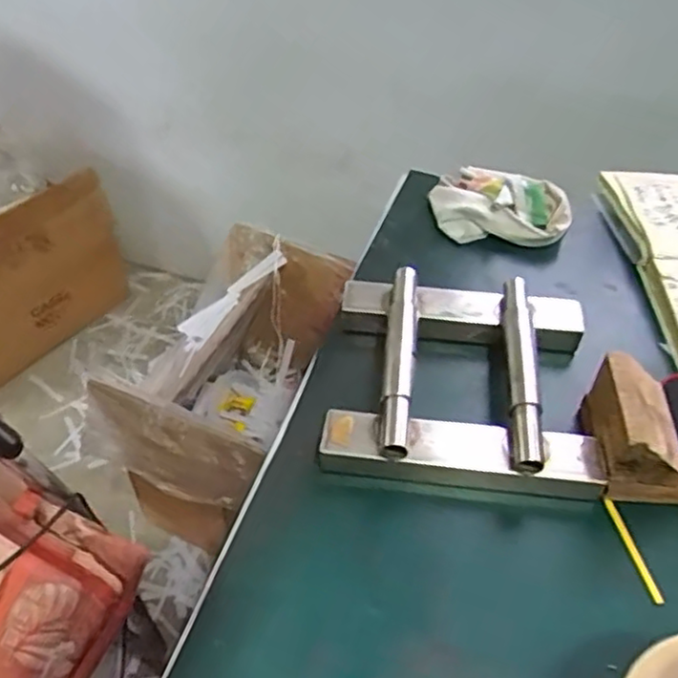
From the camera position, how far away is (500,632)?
423 millimetres

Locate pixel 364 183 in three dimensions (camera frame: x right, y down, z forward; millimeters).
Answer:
(51, -310, 1374)

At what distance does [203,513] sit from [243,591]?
2.002 feet

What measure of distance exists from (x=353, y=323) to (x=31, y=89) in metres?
1.15

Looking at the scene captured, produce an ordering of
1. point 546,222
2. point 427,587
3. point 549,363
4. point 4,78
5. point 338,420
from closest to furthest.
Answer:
point 427,587
point 338,420
point 549,363
point 546,222
point 4,78

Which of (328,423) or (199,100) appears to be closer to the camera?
(328,423)

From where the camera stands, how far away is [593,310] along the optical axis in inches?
24.42

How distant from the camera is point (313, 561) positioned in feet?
1.49

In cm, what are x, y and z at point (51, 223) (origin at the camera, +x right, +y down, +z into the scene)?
(-54.2, -21.7, 129.4)

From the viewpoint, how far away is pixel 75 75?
140.7 cm

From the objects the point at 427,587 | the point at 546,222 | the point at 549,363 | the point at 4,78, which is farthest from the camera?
the point at 4,78

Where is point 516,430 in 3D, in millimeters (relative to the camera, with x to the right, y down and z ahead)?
(122, 63, 475)

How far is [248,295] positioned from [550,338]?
1.984 ft

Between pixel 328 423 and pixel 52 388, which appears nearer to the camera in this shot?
pixel 328 423

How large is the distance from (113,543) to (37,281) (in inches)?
31.97

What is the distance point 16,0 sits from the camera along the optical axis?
1.33m

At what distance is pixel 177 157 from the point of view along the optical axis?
4.837 ft

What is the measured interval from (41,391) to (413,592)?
117.8 cm

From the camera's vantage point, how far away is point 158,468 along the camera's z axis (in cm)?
89.9

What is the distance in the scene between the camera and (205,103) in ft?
4.74

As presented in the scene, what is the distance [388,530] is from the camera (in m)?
0.47

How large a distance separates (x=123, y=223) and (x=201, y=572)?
803 millimetres

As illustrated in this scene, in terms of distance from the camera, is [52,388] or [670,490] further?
[52,388]
